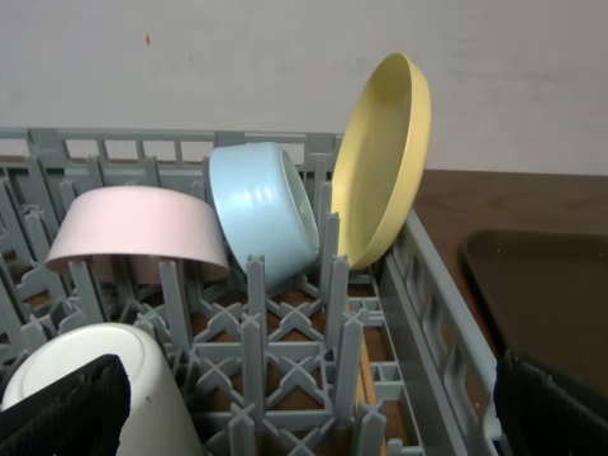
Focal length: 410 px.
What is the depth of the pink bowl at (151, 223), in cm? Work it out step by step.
True span ≈ 9.8 cm
Edge pixels: (57, 234), (219, 234)
Span in pixels = 219 − 57 = 162 px
Depth = focal length × true span / span in pixels = 410 × 9.8 / 162 = 24.8 cm
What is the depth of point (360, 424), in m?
0.170
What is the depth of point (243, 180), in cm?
28.6
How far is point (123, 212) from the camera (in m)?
0.251
